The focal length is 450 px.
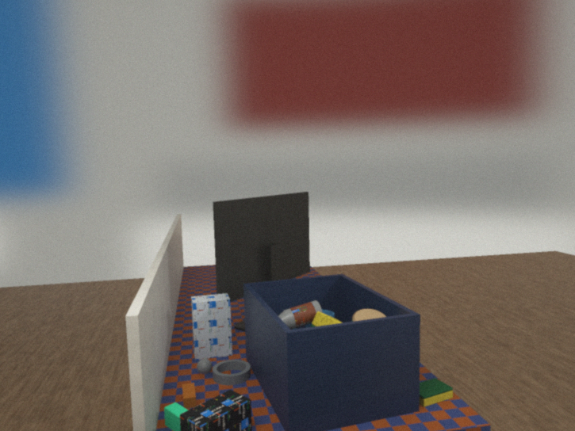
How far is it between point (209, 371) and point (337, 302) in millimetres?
412

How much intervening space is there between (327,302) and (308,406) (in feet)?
1.46

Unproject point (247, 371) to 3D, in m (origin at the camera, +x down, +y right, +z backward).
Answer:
(0.404, -0.102, -1.153)

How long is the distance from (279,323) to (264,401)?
0.24m

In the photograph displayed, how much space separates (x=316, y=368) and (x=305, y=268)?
83.6 centimetres

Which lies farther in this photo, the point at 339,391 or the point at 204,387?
the point at 204,387

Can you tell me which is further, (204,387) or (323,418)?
(204,387)

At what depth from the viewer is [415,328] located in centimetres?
96.5

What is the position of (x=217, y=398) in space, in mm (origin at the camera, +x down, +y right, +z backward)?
(378, -143, -921)

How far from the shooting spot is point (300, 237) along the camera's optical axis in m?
1.70

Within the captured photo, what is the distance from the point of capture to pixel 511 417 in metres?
2.25

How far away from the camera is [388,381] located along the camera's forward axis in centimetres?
95.7

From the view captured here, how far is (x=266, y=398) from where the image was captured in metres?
1.06

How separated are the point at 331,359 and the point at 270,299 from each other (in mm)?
388

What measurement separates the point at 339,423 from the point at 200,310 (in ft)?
1.69

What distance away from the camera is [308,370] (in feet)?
2.95

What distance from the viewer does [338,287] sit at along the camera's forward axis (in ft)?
4.37

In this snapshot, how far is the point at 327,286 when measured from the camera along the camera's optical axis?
4.328 feet

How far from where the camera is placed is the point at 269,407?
1.02m

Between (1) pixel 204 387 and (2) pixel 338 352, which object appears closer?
(2) pixel 338 352

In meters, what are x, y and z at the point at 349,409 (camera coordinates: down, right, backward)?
(0.405, 0.129, -0.935)
